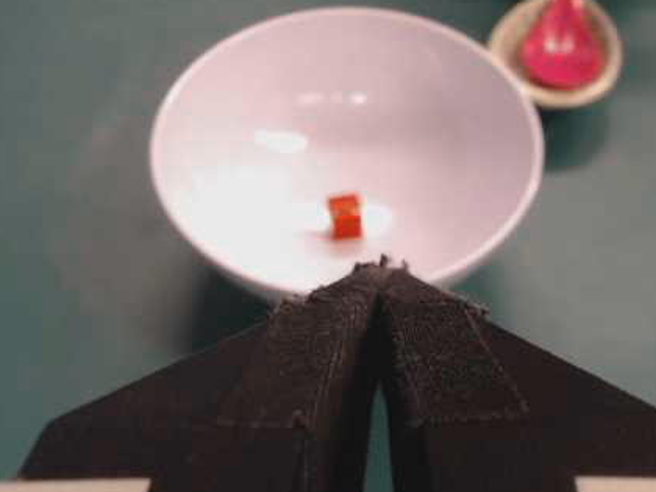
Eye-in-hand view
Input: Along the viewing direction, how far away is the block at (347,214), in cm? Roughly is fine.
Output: 36 centimeters
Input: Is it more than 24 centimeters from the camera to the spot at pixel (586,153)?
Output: yes
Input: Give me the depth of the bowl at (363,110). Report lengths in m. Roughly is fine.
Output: 0.39 meters
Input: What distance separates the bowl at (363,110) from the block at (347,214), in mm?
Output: 54 millimeters
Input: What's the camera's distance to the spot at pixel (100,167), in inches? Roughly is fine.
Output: 16 inches
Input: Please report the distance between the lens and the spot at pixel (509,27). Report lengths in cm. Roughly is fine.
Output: 42 centimeters
